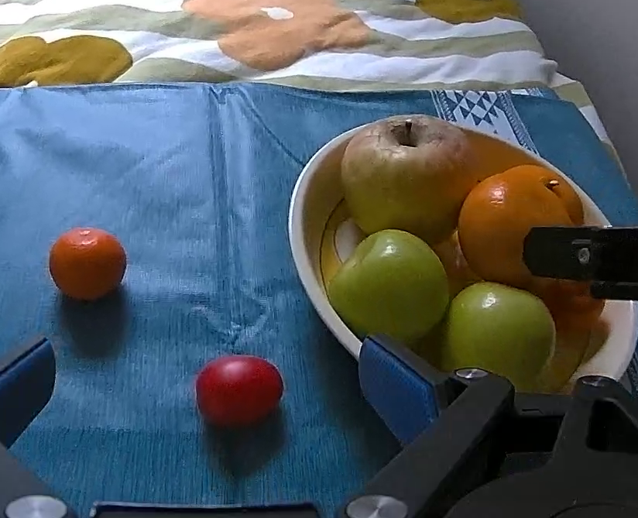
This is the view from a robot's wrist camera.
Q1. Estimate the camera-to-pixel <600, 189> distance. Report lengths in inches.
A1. 15.4 inches.

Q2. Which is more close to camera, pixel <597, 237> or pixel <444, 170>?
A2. Pixel <597, 237>.

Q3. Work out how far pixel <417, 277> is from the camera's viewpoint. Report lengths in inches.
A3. 9.6 inches.

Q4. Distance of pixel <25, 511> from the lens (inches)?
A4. 2.3 inches.

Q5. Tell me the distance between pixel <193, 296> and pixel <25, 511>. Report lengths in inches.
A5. 8.8 inches.

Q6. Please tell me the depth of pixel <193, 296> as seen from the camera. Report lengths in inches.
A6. 11.1 inches.

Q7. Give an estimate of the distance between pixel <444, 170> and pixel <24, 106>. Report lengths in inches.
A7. 11.0 inches.

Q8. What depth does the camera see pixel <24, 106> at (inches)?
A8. 13.8 inches.

